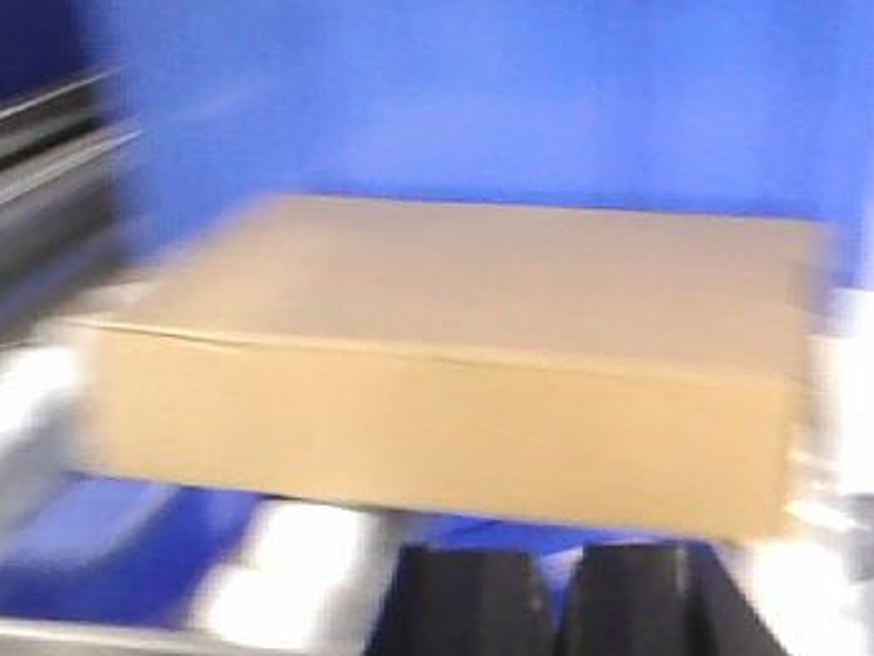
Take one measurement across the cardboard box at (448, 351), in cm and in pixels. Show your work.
Real span ≈ 22.4 cm
Endpoints: (86, 320), (804, 383)
Apparent span = √((804 − 86)² + (383 − 320)²) = 721 px
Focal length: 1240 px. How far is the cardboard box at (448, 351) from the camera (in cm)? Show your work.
Distance from the camera = focal length × real span / apparent span = 1240 × 22.4 / 721 = 38.5 cm
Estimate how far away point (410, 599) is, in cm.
10.0
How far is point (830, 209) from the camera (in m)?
0.490
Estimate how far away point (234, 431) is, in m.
0.393
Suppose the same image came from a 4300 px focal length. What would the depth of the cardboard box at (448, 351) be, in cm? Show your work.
Distance from the camera = focal length × real span / apparent span = 4300 × 22.4 / 721 = 133.6 cm
